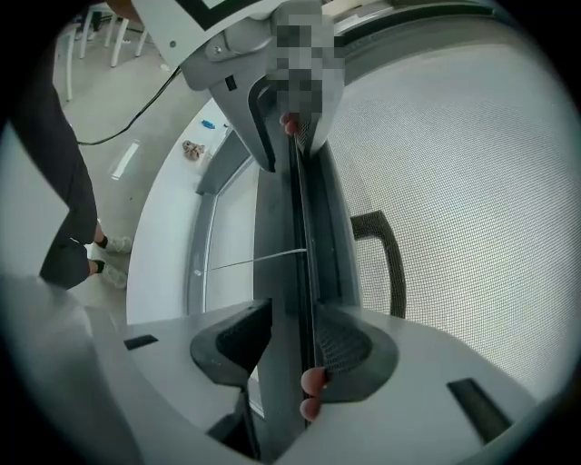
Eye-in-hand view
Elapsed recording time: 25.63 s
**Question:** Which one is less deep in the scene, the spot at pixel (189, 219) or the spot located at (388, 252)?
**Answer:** The spot located at (388, 252).

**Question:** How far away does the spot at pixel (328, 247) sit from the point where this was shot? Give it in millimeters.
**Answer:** ~118 millimeters.

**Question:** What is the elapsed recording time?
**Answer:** 25.63 s

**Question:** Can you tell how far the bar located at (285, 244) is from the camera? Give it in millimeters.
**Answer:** ~131 millimeters.

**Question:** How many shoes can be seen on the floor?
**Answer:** There are two shoes.

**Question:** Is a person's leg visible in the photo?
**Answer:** Yes, on the left.

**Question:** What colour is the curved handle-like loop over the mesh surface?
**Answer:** Black.

